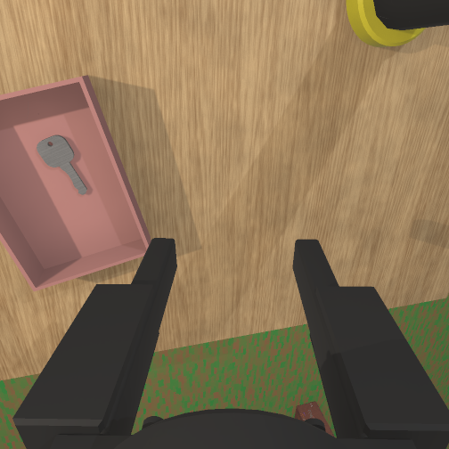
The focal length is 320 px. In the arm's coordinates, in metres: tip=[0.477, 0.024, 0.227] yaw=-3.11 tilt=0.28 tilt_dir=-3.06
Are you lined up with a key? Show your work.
Key: pixel (61, 159)
Going straight down, the gripper lands at: (190, 167)
Offset right in the picture: about -0.111 m
Offset up in the picture: about 0.017 m
Picture right, in the arm's axes = (cos(yaw), sin(yaw)) = (cos(-3.11), sin(-3.11)) = (-1.000, -0.032)
Picture up, in the arm's axes = (-sin(yaw), cos(yaw)) = (0.032, -1.000)
Move = offset right * picture right + offset up * picture up = -0.111 * (-1.000, -0.032) + 0.017 * (0.032, -1.000) = (0.112, -0.013) m
New position = tip + move = (0.477, 0.024) + (0.112, -0.013) = (0.589, 0.011) m
Length of the move = sqrt(0.112^2 + (-0.013)^2) = 0.113 m
Lined up (within 0.02 m)? 0.113 >= 0.02, so no
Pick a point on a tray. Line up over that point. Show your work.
Tray: pixel (39, 191)
Going straight down, the gripper lands at: (190, 167)
Offset right in the picture: about -0.134 m
Offset up in the picture: about -0.012 m
Picture right, in the arm's axes = (cos(yaw), sin(yaw)) = (cos(-3.11), sin(-3.11)) = (-1.000, -0.032)
Picture up, in the arm's axes = (-sin(yaw), cos(yaw)) = (0.032, -1.000)
Move = offset right * picture right + offset up * picture up = -0.134 * (-1.000, -0.032) + (-0.012) * (0.032, -1.000) = (0.134, 0.016) m
New position = tip + move = (0.477, 0.024) + (0.134, 0.016) = (0.611, 0.040) m
Length of the move = sqrt(0.134^2 + 0.016^2) = 0.135 m
Lined up already (within 0.02 m)? 0.135 >= 0.02, so no
